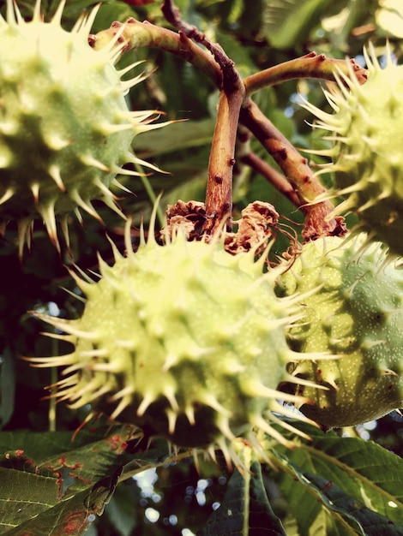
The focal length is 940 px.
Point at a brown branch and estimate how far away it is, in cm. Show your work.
Location: (293, 172)
Endpoints: (247, 98), (333, 234)
Size in the image = √((333 − 247)² + (234 − 98)²) = 161 px
True size ≈ 3.8 cm
Distance from the camera = focal length × true size / size in the image = 940 × 3.8 / 161 = 22.2 cm
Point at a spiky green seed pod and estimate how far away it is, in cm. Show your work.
Location: (179, 342)
Endpoints: (43, 317), (297, 358)
Size in the image = √((297 − 43)² + (358 − 317)²) = 257 px
True size ≈ 4.6 cm
Distance from the camera = focal length × true size / size in the image = 940 × 4.6 / 257 = 16.8 cm
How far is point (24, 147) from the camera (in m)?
0.173
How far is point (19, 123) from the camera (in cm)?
17.1
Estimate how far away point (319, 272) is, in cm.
20.3
